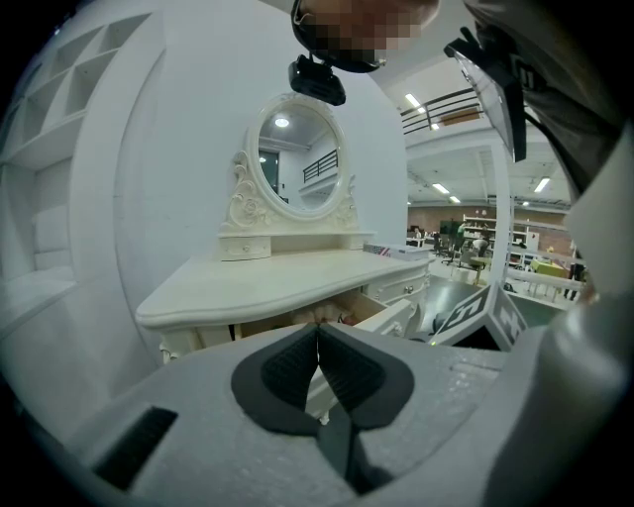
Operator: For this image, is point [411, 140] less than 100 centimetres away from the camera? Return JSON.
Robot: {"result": false}
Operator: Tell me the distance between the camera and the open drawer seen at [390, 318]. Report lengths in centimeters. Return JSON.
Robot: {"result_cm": 23.1}
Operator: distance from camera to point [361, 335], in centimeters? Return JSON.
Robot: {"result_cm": 8.4}
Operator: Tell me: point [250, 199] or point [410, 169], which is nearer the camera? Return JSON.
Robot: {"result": "point [250, 199]"}
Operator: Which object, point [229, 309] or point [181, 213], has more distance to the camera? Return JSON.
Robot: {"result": "point [181, 213]"}
